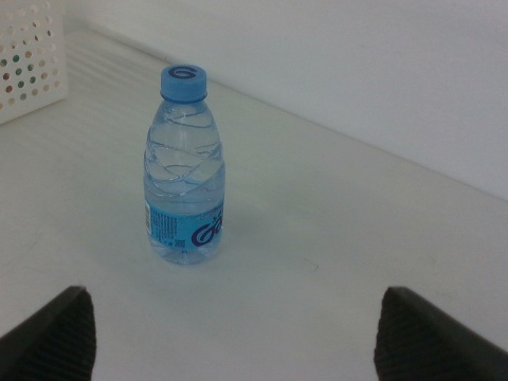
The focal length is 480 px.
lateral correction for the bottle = left
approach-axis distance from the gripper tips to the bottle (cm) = 22.8
